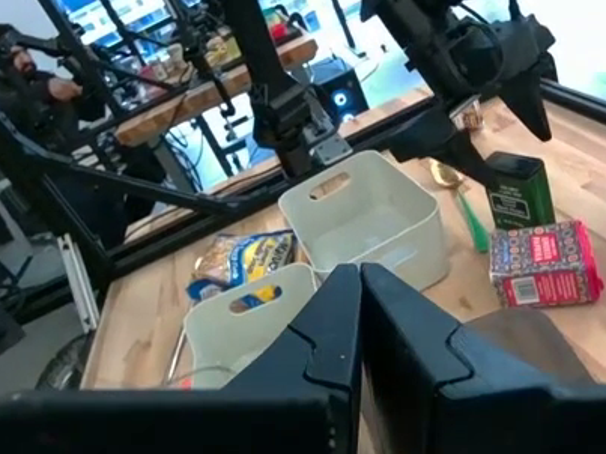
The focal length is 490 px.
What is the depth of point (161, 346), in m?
0.597
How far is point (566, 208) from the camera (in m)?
0.512
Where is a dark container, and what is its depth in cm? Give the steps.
Location: (515, 188)
Edge pixels: (488, 194), (547, 183)
Apparent size = √((547 - 488)² + (194 - 183)²) = 60 px
Actual size ≈ 5.6 cm
Depth = focal length × actual size / apparent size = 490 × 5.6 / 60 = 45.7 cm
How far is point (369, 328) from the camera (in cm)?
9.2
